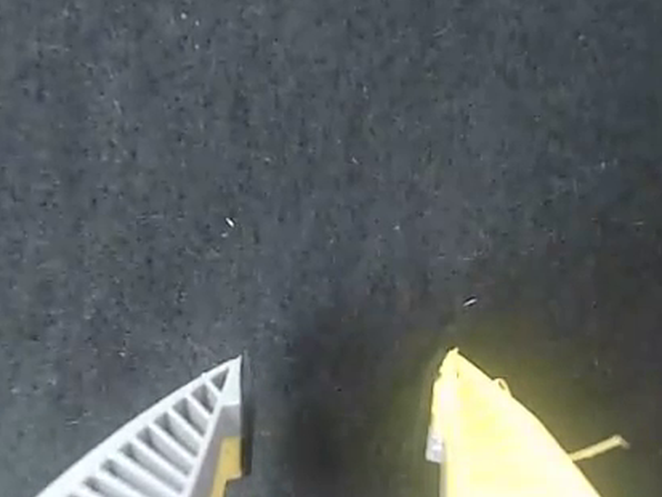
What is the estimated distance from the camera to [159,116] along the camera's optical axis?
5.39 inches

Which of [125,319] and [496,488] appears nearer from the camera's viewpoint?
[496,488]

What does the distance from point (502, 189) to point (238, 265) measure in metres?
0.050

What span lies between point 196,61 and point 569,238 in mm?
76

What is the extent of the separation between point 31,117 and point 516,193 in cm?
9.2

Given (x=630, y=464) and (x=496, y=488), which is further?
(x=630, y=464)

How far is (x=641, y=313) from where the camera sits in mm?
129

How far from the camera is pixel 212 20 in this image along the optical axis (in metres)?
0.138

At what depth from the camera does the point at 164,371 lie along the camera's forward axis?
0.134m

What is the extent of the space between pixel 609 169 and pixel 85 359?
0.333 feet

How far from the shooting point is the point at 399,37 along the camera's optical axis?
0.135 metres

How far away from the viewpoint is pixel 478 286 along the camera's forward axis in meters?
0.131

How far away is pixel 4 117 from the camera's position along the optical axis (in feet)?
0.457

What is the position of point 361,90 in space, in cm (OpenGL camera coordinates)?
(0.6, 2.9, -13.5)

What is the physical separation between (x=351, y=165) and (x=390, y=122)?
0.42 inches

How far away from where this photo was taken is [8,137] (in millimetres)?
139

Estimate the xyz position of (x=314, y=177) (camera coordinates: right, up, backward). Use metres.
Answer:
(-0.003, 0.013, -0.134)

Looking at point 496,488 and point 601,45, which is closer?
point 496,488

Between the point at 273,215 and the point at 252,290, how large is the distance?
0.047 feet

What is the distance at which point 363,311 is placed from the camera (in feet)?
0.433

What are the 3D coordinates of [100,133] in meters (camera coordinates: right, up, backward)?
(-0.043, 0.022, -0.138)
